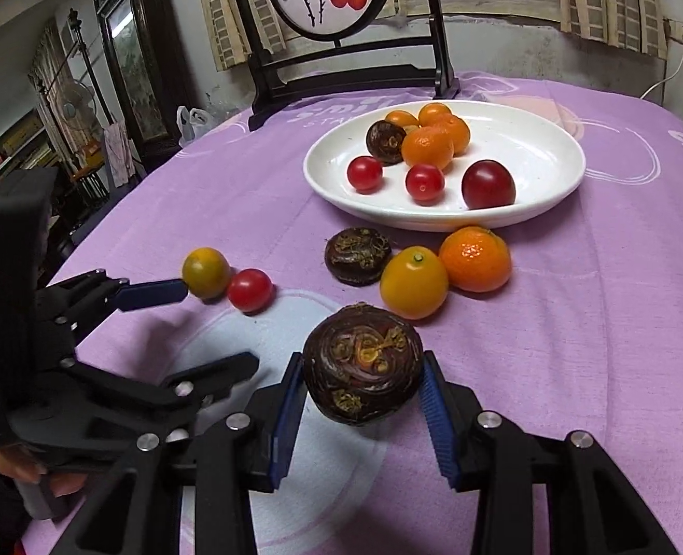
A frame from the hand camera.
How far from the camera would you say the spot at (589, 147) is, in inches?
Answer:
9.6 in, roughly.
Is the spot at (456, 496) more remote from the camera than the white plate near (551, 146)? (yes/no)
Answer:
no
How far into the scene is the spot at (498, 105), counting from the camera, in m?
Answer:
0.303 m, roughly.
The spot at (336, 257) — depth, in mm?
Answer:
Depth: 201 mm.
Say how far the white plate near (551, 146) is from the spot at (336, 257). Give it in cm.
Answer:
About 23.5 cm.
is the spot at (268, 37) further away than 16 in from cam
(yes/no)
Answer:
yes
